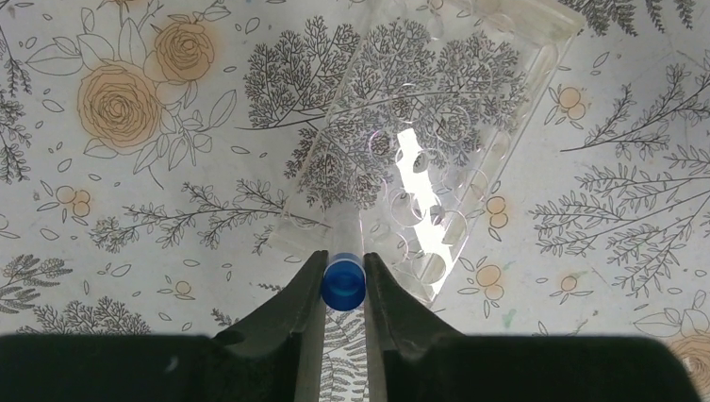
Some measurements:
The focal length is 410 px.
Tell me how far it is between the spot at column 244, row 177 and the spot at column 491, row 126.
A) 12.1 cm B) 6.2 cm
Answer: A
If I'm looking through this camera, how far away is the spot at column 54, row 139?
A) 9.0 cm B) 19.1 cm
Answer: B
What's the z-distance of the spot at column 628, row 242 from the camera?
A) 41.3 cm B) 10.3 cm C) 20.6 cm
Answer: C
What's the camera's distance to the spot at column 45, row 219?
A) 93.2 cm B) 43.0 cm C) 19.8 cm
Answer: C
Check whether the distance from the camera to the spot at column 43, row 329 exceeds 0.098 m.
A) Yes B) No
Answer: A
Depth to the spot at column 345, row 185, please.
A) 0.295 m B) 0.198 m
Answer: B
